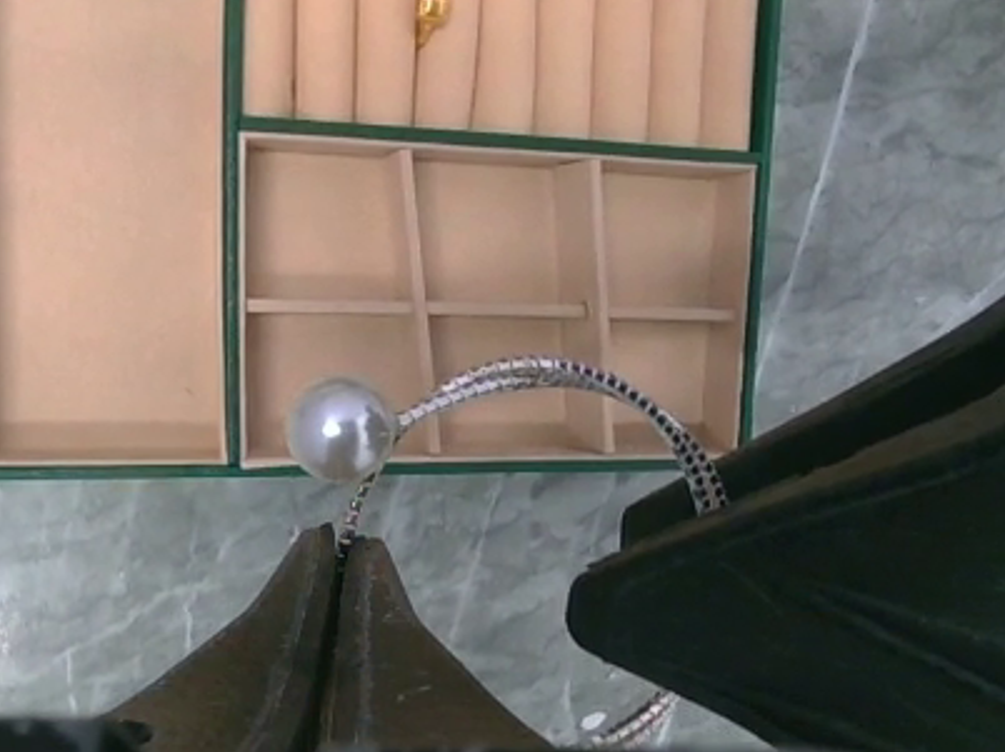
If the two vertical halves of the frame changed places, would the pearl bead seen at (343, 420) be found to the left of the centre line?
[A] yes
[B] no
[B]
Suppose you stand behind the camera facing the same way. Which shoulder, right or left, is the pearl bead seen at (343, 420) closer to?
[A] left
[B] right
[A]
